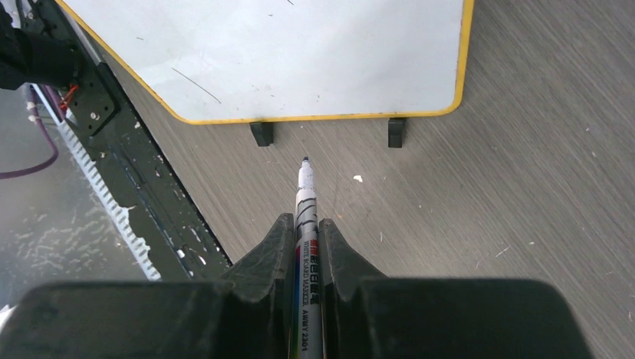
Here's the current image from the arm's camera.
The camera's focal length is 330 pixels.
Q: Is the silver whiteboard marker seen at [305, 195] more than 0.3m from where the picture was taken?
A: No.
Q: The spot at [225, 150] is further than the spot at [531, 31] by how much in meters?
A: The spot at [225, 150] is farther by 0.109m.
Q: please estimate depth for the spot at [628, 136]
[meters]
A: Roughly 0.273m from the viewpoint.
Q: the depth at the spot at [13, 224] in meters?
A: Approximately 0.532m.
Q: What's the distance from my viewpoint to the spot at [284, 209] in meters?
A: Looks like 0.379m.
Q: How far away does the spot at [591, 322] sit from the point where this was shot in meters?
A: 0.294m from the camera.
Q: From the camera, how far is the spot at [533, 219] in meters?
A: It's 0.300m away.
